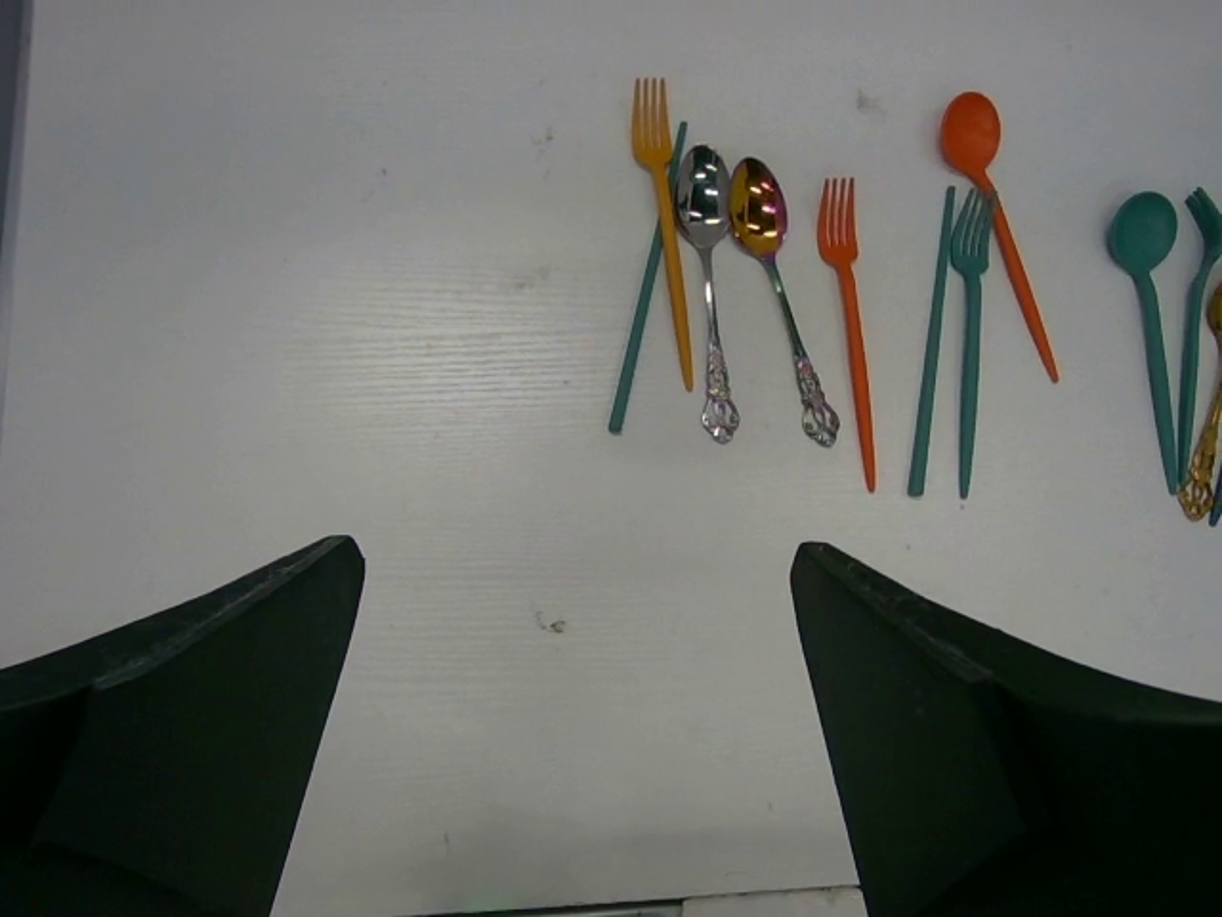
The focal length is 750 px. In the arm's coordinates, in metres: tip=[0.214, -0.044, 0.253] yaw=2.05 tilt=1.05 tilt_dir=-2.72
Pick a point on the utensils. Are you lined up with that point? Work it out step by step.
Utensils: at (846, 325)
Where the gripper would land if lowered straight down: (552, 578)
Offset right in the image ≈ 0.162 m
Offset up in the image ≈ 0.140 m
Image right, in the arm's axes = (cos(yaw), sin(yaw)) = (cos(2.05), sin(2.05)) = (-0.461, 0.887)
Image up, in the arm's axes = (-sin(yaw), cos(yaw)) = (-0.887, -0.461)
Move = offset right × image right + offset up × image up = 0.162 × (-0.461, 0.887) + 0.140 × (-0.887, -0.461) = (-0.199, 0.079) m
Target = tip + move = (0.214, -0.044) + (-0.199, 0.079) = (0.015, 0.035) m
Length of the move = √((-0.199)² + 0.079²) = 0.214 m
Lined up (within 0.02 m)? 0.214 ≥ 0.02, so no
